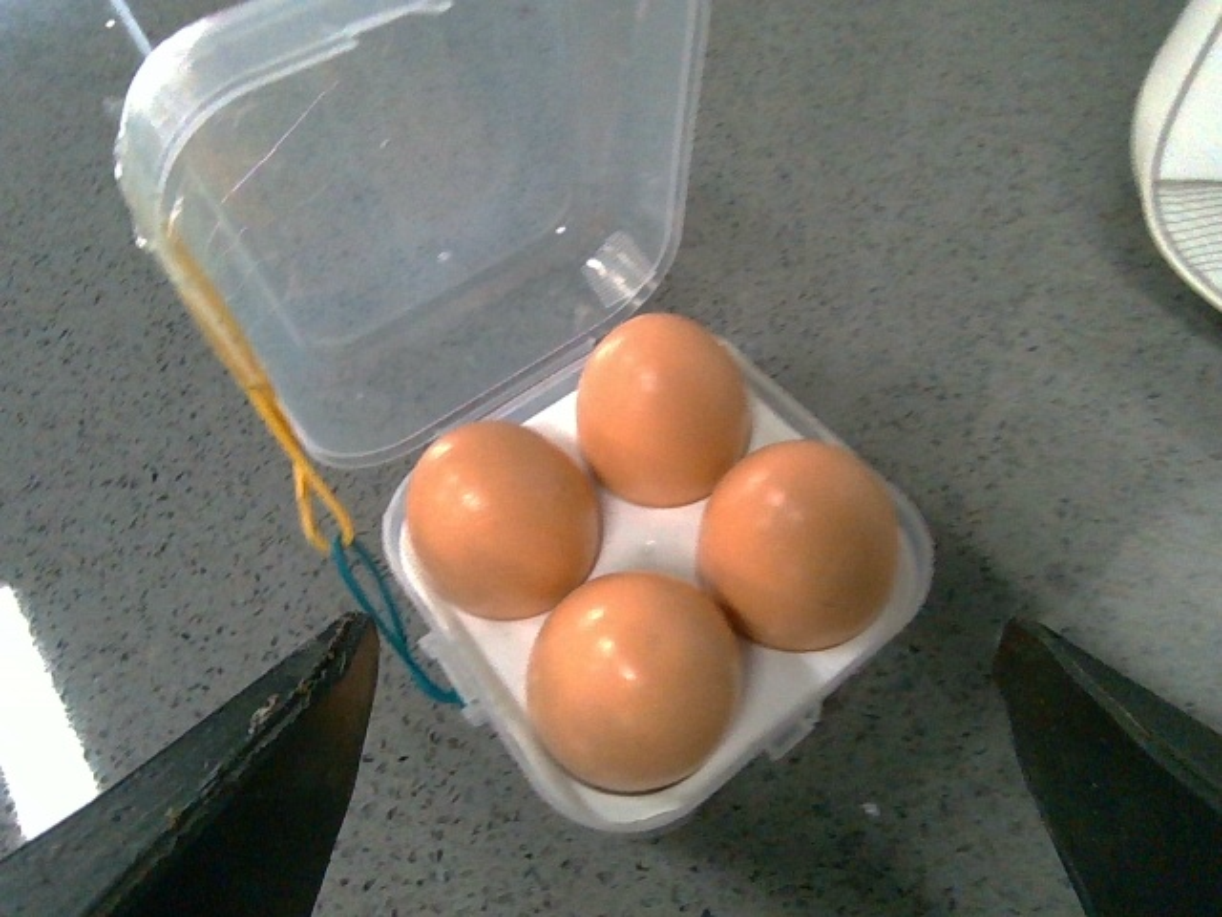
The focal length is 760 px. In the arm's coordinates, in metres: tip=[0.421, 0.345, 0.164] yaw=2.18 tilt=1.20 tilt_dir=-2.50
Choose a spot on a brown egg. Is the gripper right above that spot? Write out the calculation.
Brown egg: pixel (634, 673)
Where the gripper would land: (678, 746)
Error right in the picture ≈ -0.007 m
Error up in the picture ≈ 0.010 m
Picture right, in the arm's axes = (cos(yaw), sin(yaw)) = (cos(2.18), sin(2.18)) = (-0.572, 0.820)
Picture up, in the arm's axes = (-sin(yaw), cos(yaw)) = (-0.820, -0.572)
Move = error right · picture right + error up · picture up = -0.007 · (-0.572, 0.820) + 0.010 · (-0.820, -0.572) = (-0.004, -0.011) m
New position = tip + move = (0.421, 0.345) + (-0.004, -0.011) = (0.417, 0.334) m
Length of the move = √((-0.004)² + (-0.011)²) = 0.012 m
Lined up (within 0.02 m)? 0.012 < 0.02, so yes
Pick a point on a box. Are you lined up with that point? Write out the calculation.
Box: pixel (308, 170)
Where the gripper would land: (678, 746)
Error right in the picture ≈ -0.060 m
Error up in the picture ≈ 0.078 m
Picture right, in the arm's axes = (cos(yaw), sin(yaw)) = (cos(2.18), sin(2.18)) = (-0.572, 0.820)
Picture up, in the arm's axes = (-sin(yaw), cos(yaw)) = (-0.820, -0.572)
Move = error right · picture right + error up · picture up = -0.060 · (-0.572, 0.820) + 0.078 · (-0.820, -0.572) = (-0.030, -0.094) m
New position = tip + move = (0.421, 0.345) + (-0.030, -0.094) = (0.391, 0.251) m
Length of the move = √((-0.030)² + (-0.094)²) = 0.099 m
Lined up (within 0.02 m)? 0.099 ≥ 0.02, so no
